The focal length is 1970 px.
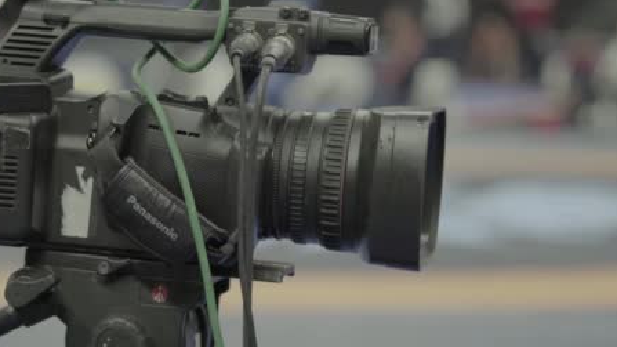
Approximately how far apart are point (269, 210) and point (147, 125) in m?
0.17

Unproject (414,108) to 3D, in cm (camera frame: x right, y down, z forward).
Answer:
(12, -7, 226)

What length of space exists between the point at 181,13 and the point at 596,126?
41.4ft

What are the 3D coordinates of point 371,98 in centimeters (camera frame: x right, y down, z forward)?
(49, -57, 1515)

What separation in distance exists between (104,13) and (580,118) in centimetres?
1290

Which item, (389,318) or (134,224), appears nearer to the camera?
(134,224)

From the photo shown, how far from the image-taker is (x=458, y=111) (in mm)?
15670

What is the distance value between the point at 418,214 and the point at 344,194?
11 centimetres

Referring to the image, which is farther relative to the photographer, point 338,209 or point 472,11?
point 472,11

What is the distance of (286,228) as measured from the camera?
2.30m

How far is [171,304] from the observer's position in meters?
2.30

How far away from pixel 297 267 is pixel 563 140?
7.15 metres

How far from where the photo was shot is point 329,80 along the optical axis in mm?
14614

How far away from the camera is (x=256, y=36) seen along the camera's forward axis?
222cm

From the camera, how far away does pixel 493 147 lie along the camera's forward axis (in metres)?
12.6

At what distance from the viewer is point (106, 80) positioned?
13.6 metres

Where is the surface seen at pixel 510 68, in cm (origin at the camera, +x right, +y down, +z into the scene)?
(175, -91, 1709)

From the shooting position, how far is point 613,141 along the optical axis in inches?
531

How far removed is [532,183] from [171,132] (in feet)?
25.6

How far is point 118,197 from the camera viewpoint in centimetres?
221

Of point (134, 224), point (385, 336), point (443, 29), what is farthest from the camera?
point (443, 29)

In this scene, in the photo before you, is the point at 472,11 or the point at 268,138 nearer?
the point at 268,138

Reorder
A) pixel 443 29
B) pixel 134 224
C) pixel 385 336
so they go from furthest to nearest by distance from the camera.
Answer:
pixel 443 29 → pixel 385 336 → pixel 134 224
